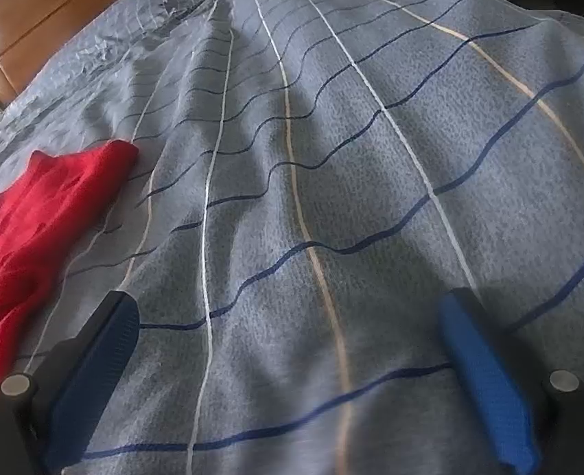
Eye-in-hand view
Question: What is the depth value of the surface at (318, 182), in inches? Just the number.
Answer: 7

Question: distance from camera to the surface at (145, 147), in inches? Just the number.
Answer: 13

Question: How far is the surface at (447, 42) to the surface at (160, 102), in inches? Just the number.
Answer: 11

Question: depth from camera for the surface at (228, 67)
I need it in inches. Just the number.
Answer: 14

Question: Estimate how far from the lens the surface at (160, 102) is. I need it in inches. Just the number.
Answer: 15

